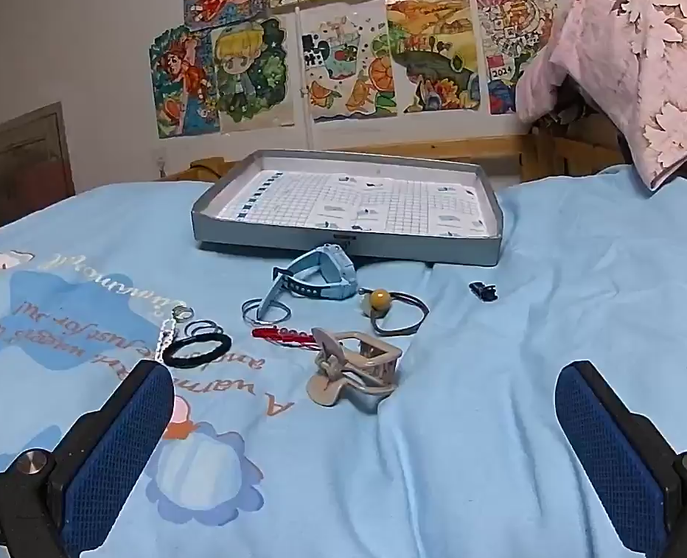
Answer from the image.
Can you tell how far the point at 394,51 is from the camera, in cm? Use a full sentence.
From where the picture was taken, the point at 394,51 is about 122.5 centimeters away.
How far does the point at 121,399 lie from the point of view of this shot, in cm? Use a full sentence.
From where the picture was taken, the point at 121,399 is about 8.8 centimeters away.
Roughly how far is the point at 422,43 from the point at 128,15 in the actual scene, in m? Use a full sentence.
The vector from the point at 422,43 to the point at 128,15 has a length of 1.047 meters.
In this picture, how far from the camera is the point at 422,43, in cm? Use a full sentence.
The z-distance from the camera to the point at 422,43 is 120.4 centimeters.
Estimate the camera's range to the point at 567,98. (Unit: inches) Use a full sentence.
From the viewpoint of this photo, the point at 567,98 is 35.0 inches away.
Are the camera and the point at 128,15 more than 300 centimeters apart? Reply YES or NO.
NO
